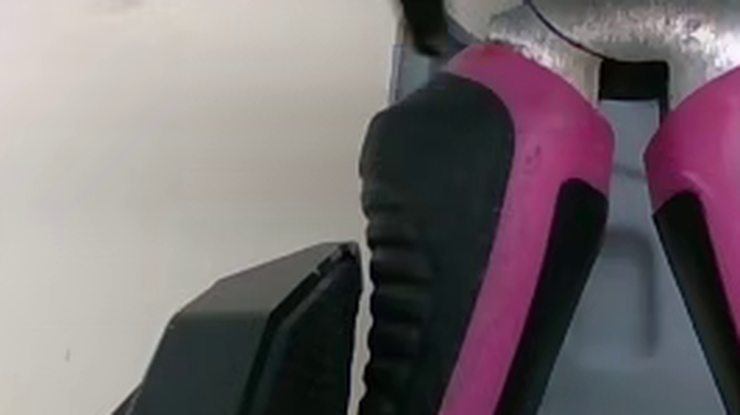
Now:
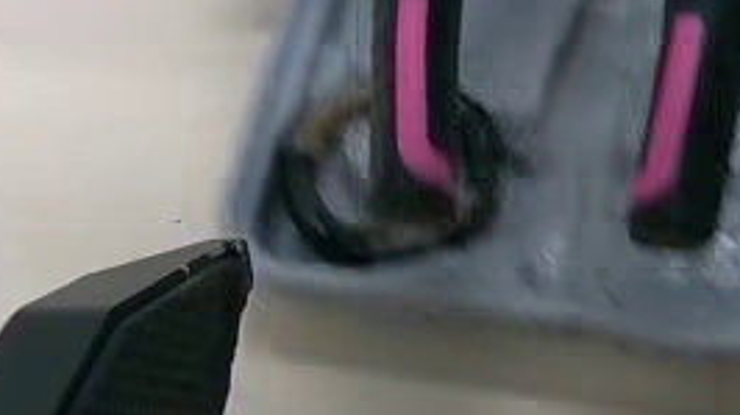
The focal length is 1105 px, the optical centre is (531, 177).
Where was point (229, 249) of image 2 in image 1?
on the gripper
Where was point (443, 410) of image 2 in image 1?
out of view
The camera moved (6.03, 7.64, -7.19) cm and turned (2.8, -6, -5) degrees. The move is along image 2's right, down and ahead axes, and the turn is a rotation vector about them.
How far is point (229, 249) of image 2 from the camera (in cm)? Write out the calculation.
Same point in image 1: it moves with the camera, so can't triangulate
Estimated depth ~ 9.9 cm
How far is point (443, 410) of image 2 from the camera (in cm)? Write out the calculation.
Same point in image 1: out of view, so can't triangulate
Estimated depth ~ 20.8 cm
